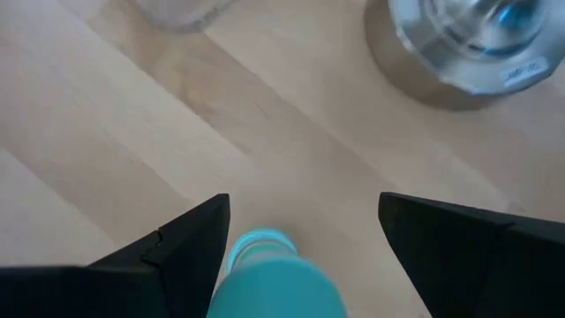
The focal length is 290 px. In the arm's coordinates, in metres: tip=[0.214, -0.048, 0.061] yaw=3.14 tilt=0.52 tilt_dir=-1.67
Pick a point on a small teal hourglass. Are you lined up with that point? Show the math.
Small teal hourglass: pixel (263, 264)
Where the gripper would land: (291, 205)
Gap right in the picture ≈ -0.017 m
Gap up in the picture ≈ -0.017 m
Picture right, in the arm's axes = (cos(yaw), sin(yaw)) = (cos(3.14), sin(3.14)) = (-1.000, 0.002)
Picture up, in the arm's axes = (-sin(yaw), cos(yaw)) = (-0.002, -1.000)
Move = gap right × picture right + gap up × picture up = -0.017 × (-1.000, 0.002) + (-0.017) × (-0.002, -1.000) = (0.017, 0.017) m
New position = tip + move = (0.214, -0.048) + (0.017, 0.017) = (0.231, -0.031) m
Length of the move = √(0.017² + 0.017²) = 0.024 m
Lined up (within 0.02 m)? 0.024 ≥ 0.02, so no
